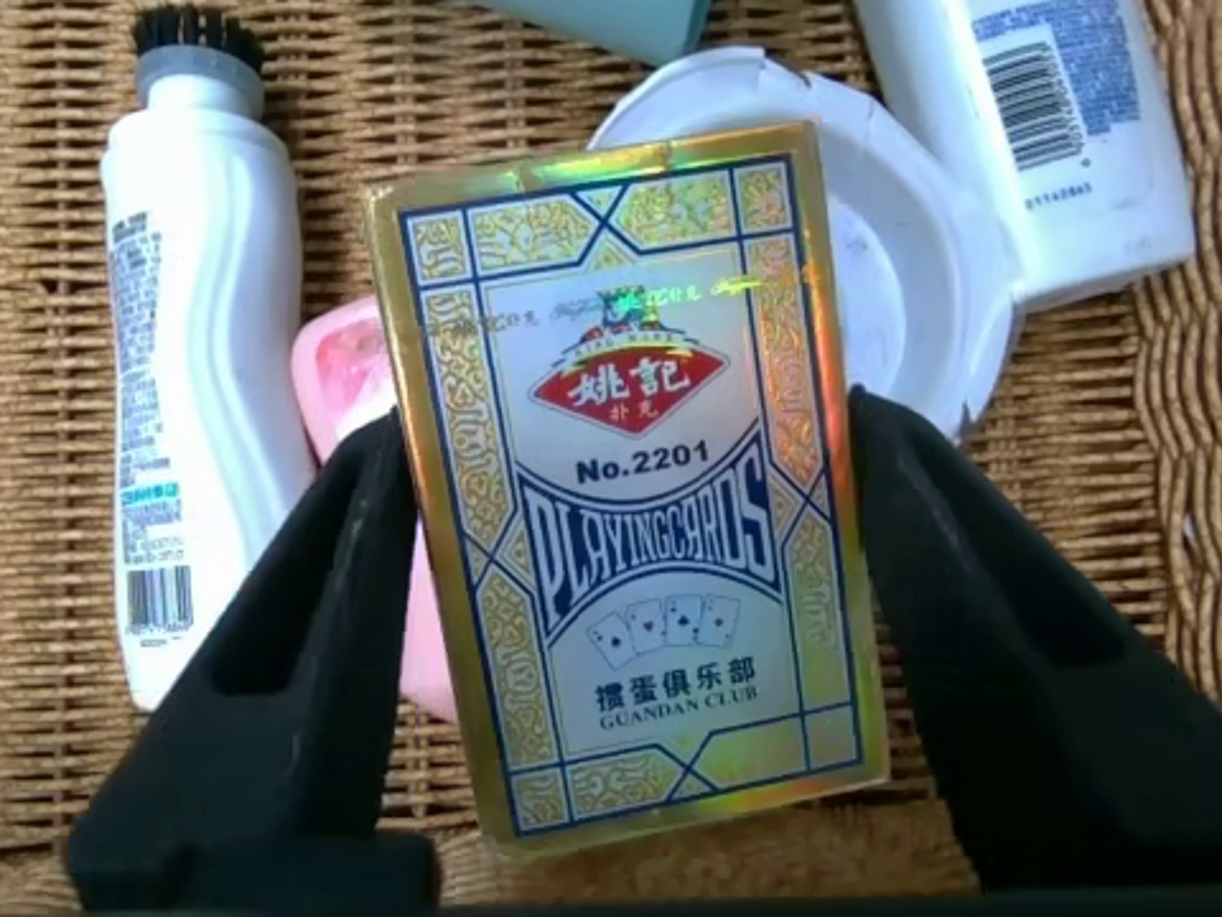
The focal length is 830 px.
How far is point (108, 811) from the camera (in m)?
0.068
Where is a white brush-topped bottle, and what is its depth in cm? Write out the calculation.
Pixel: (212, 459)
Edge pixels: (118, 359), (289, 353)
Size in the image = √((289 − 118)² + (359 − 353)²) = 171 px
Physical size ≈ 3.4 cm
Distance = focal length × physical size / size in the image = 830 × 3.4 / 171 = 16.5 cm
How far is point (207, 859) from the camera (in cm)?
6.5
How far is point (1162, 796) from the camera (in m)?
0.065
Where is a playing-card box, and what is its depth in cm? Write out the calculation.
Pixel: (609, 296)
Edge pixels: (586, 153), (697, 819)
Size in the image = √((697 − 586)² + (819 − 153)²) = 675 px
Physical size ≈ 9.2 cm
Distance = focal length × physical size / size in the image = 830 × 9.2 / 675 = 11.3 cm
